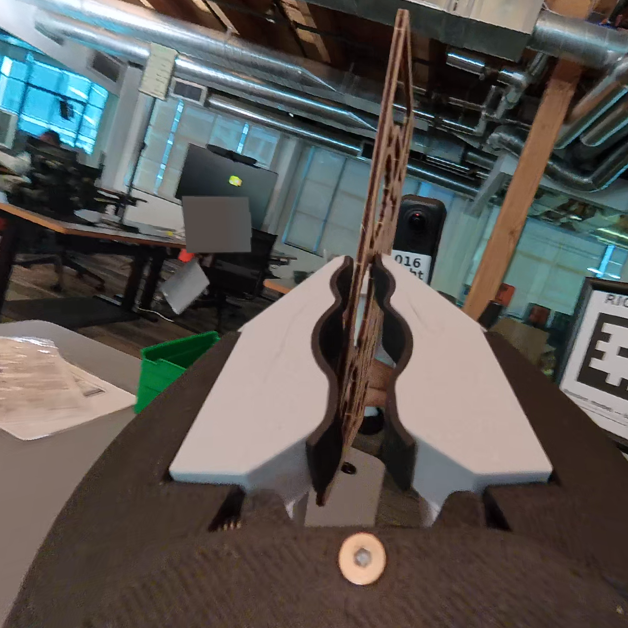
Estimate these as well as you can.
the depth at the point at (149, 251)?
293.7 cm

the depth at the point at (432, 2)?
214.0 cm

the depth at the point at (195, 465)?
7.0 cm

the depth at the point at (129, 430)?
7.8 cm

